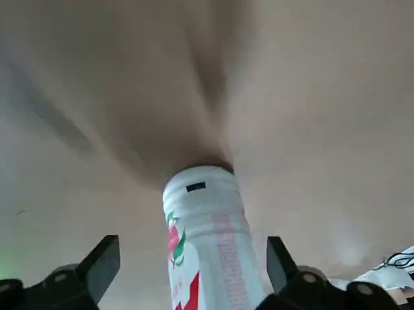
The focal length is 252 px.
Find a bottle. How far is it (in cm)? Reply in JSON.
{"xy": [211, 244], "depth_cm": 15.8}
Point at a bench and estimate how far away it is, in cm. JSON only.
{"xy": [336, 149], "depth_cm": 21.3}
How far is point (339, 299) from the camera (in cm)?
9.1
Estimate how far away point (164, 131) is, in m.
0.16
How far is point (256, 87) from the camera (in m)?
0.15
